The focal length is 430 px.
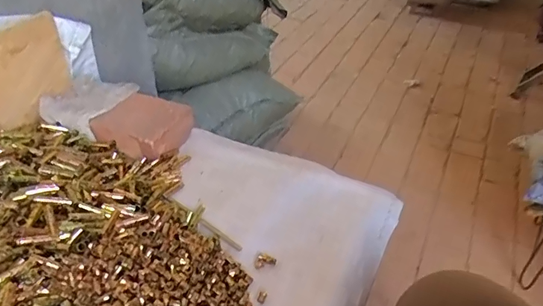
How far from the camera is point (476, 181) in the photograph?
1500 millimetres

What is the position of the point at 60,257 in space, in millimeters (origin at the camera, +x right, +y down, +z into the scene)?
(-216, 107, 444)

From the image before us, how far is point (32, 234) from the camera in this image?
44.1 cm

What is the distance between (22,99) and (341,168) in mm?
1058

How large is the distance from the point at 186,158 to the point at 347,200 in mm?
252

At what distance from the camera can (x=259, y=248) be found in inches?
21.15

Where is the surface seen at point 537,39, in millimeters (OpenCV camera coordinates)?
(1065, -453, 1734)

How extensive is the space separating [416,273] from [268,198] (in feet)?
2.40

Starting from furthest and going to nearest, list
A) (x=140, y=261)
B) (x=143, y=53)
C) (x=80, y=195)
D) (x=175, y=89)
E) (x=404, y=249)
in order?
(x=404, y=249), (x=175, y=89), (x=143, y=53), (x=80, y=195), (x=140, y=261)

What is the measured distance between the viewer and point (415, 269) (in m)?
1.15

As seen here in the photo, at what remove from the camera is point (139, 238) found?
492 mm

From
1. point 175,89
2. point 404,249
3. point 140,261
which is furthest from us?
point 404,249

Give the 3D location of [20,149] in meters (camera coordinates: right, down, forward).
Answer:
(-0.322, -0.004, 0.555)

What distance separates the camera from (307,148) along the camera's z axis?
155.4 cm

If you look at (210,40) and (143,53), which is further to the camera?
(210,40)

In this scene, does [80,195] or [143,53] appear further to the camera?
[143,53]

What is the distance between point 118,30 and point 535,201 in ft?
3.24

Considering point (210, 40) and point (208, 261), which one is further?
point (210, 40)

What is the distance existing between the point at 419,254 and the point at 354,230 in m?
0.70

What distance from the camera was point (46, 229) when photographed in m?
0.46

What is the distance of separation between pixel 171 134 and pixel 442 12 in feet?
6.34

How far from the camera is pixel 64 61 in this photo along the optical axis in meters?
0.71

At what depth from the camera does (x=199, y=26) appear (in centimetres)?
99.2
